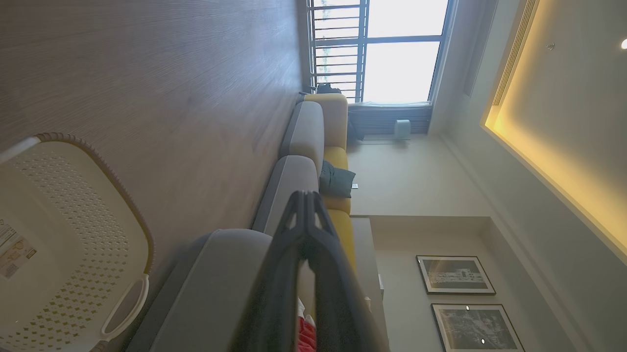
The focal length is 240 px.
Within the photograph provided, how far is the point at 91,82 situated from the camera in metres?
0.480

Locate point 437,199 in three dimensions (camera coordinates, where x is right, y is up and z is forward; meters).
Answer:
(1.289, -0.319, 2.450)

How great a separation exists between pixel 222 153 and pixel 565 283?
2546 millimetres

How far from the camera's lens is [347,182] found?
223.7 centimetres

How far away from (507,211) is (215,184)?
8.737ft

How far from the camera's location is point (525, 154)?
2.264 meters

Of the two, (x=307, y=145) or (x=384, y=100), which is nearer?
(x=307, y=145)

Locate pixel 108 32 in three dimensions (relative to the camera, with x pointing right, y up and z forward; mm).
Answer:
(-456, 307, 514)

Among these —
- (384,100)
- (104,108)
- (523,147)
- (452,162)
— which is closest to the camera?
(104,108)

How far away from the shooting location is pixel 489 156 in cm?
255.3

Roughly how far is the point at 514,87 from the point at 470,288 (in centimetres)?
205.0

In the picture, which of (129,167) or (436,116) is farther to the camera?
(436,116)

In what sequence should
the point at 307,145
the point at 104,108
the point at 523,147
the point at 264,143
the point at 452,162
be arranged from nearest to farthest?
the point at 104,108
the point at 264,143
the point at 307,145
the point at 523,147
the point at 452,162

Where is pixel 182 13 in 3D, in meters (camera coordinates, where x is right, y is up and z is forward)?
(-0.428, 0.518, 0.777)

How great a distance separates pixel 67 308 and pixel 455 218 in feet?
8.638

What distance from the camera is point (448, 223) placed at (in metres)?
2.326

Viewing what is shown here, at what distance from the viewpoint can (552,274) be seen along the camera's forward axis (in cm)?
178.3

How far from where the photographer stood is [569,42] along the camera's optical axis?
5.984 feet

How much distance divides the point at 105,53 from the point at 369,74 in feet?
10.979

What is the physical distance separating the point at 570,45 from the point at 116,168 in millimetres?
3045

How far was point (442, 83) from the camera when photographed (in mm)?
3066

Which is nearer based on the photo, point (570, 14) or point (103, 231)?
point (103, 231)

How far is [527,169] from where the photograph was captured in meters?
2.077
